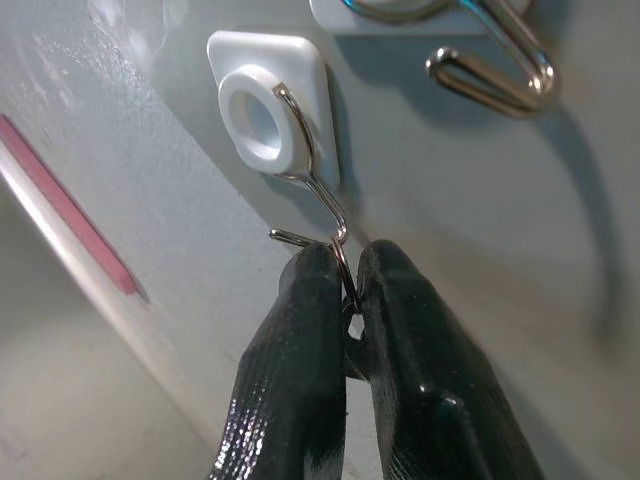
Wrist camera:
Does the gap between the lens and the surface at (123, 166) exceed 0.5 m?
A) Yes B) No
B
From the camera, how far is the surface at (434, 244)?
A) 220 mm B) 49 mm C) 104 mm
C
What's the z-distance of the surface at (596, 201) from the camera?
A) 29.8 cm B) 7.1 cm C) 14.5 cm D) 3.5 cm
B
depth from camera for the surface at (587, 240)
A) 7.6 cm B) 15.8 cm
A
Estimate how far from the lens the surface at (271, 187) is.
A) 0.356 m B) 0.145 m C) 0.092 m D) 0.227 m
B
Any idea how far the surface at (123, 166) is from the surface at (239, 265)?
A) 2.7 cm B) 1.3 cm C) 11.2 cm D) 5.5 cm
C
